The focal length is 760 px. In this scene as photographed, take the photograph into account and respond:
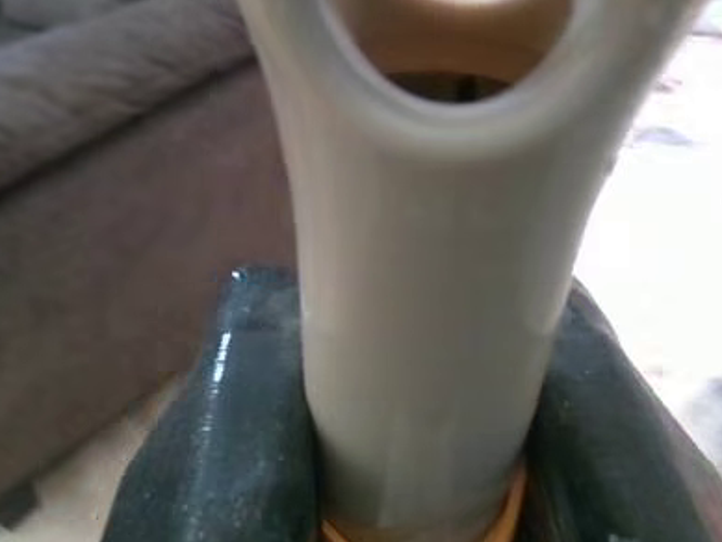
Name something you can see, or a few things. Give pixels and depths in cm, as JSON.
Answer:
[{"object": "broom", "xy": [438, 197], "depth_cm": 6.7}]

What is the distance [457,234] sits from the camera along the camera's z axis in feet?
0.228

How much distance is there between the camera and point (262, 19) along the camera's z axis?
0.067m

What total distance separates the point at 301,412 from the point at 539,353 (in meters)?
0.020

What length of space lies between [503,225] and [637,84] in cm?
1.7

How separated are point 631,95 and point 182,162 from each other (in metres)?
0.844

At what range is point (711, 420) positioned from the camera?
3.195 ft

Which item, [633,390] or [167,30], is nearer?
[633,390]

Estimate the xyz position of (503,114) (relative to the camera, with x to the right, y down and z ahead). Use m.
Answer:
(0.012, -0.013, 0.065)

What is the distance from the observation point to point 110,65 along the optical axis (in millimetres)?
818

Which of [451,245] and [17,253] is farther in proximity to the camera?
[17,253]

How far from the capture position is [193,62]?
85.2 cm

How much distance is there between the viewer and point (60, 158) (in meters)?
0.796

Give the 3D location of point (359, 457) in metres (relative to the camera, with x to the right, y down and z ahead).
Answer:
(0.000, 0.016, 0.065)

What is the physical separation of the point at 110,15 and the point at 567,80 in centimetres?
90.7

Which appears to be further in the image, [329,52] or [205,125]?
[205,125]

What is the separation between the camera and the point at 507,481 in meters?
0.068

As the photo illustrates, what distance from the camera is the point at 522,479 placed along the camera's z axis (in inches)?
2.72
